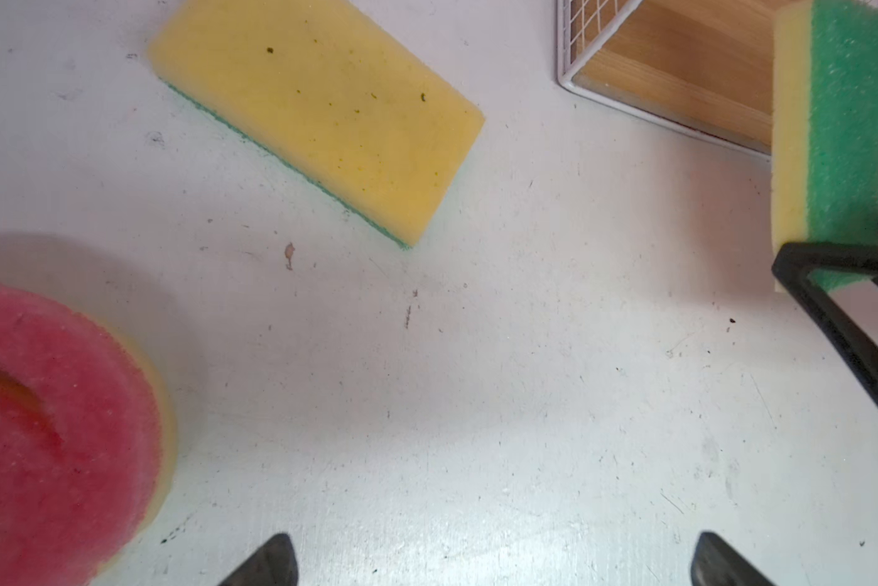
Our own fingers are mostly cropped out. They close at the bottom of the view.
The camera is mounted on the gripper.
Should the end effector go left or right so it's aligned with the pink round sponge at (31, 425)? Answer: left
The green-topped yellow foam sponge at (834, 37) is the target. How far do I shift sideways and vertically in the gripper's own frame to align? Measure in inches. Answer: right by 6.2 in, up by 4.3 in
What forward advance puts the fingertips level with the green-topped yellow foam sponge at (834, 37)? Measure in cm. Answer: about 16.3 cm
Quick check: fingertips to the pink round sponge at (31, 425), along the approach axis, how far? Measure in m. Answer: about 0.030 m
